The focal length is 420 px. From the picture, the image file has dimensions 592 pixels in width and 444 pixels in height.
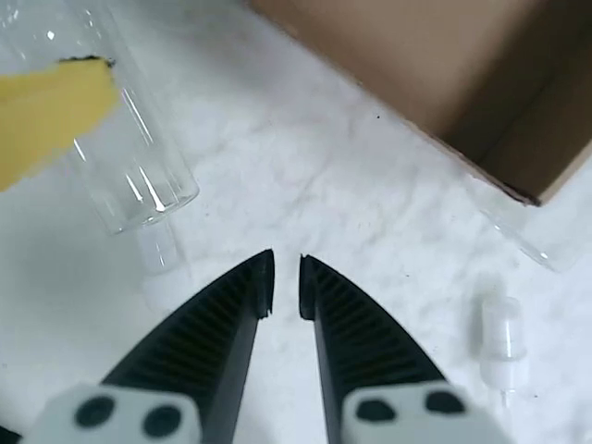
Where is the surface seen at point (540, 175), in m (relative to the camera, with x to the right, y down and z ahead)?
(0.081, -0.016, 0.143)

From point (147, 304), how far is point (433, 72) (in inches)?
6.87

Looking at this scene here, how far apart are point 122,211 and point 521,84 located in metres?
0.19

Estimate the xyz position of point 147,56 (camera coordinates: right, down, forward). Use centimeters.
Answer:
(-6.6, -7.0, 17.8)

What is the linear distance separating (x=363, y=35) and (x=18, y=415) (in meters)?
0.27

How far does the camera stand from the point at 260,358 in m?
0.22

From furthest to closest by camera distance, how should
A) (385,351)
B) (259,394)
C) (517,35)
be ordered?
(259,394), (517,35), (385,351)

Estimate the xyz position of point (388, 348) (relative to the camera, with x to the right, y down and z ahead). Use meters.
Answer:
(0.019, 0.029, 0.096)

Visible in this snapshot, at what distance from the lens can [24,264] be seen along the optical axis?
0.20 meters

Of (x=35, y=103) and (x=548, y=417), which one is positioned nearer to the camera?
(x=35, y=103)

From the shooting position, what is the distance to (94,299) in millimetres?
211

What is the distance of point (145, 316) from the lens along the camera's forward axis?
0.21 meters

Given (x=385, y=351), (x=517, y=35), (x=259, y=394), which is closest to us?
(x=385, y=351)

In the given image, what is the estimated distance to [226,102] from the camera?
18.3 centimetres

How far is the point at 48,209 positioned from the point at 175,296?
0.07 meters

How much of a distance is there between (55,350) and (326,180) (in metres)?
0.17

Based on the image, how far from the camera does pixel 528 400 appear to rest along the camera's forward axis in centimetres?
22.7

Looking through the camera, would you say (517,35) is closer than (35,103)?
No

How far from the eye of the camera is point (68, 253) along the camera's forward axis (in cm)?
20.3

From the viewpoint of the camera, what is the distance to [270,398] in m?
0.23

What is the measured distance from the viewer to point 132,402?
74 mm

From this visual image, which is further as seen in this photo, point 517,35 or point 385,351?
point 517,35
